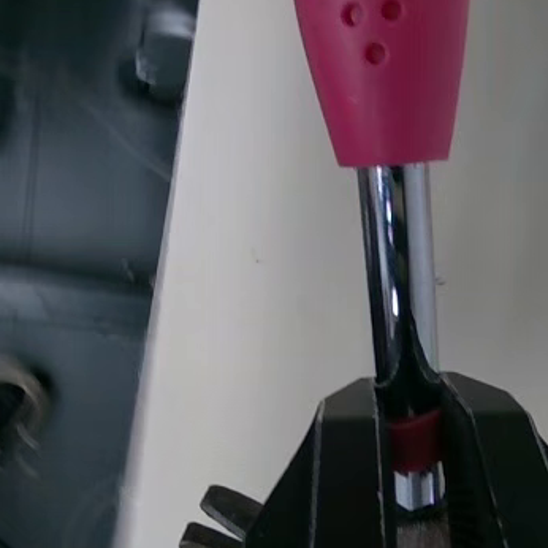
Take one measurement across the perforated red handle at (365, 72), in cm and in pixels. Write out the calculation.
Real span ~ 2.1 cm
Opposite edges: (311, 72), (460, 72)
Span in the image = 460 - 311 = 149 px
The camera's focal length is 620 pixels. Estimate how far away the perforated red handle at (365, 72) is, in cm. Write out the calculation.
Distance from the camera = focal length * real span / span in the image = 620 * 2.1 / 149 = 8.7 cm
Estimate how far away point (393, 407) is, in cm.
9.6
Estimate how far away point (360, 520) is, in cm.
6.4
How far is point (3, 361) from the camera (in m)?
0.778
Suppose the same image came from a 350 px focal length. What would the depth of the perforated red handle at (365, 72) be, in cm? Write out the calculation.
Distance from the camera = focal length * real span / span in the image = 350 * 2.1 / 149 = 4.9 cm
